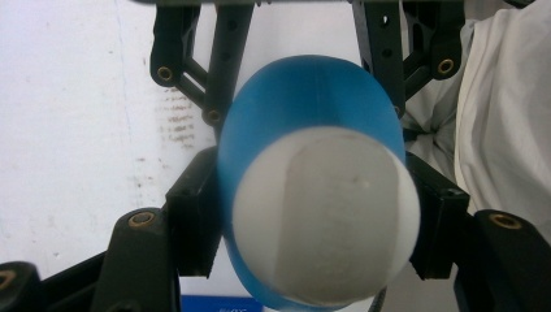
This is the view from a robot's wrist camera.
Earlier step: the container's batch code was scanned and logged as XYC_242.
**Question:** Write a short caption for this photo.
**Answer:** Gripper holding a rounded object

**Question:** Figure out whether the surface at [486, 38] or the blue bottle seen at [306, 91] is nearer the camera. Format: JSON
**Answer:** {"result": "blue bottle seen at [306, 91]"}

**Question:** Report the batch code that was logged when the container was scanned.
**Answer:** The logged batch code was XYC_242.

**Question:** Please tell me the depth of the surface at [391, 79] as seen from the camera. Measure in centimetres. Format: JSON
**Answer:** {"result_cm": 10.0}

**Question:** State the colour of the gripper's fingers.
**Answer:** Black

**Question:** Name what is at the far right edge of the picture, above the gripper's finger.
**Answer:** It looks like a piece of pale, wrinkled fabric.

